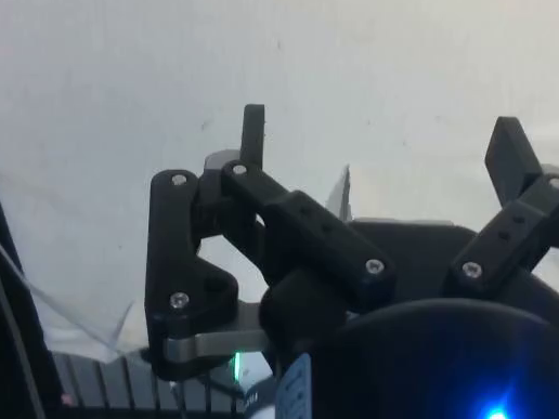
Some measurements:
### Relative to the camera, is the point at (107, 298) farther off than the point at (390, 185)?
Yes.

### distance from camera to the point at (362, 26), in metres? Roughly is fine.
0.57

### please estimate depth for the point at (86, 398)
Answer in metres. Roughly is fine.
1.05

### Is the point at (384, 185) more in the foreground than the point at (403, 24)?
No.

